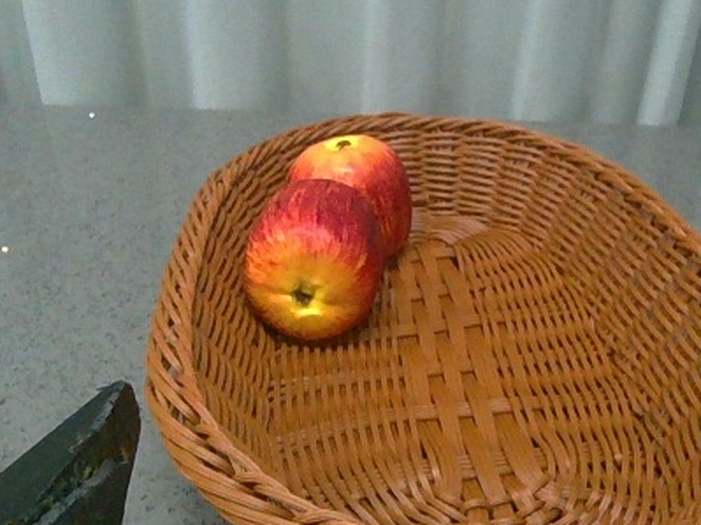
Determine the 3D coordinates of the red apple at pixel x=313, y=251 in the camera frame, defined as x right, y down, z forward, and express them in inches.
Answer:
(-0.7, 0.1, 11.9)
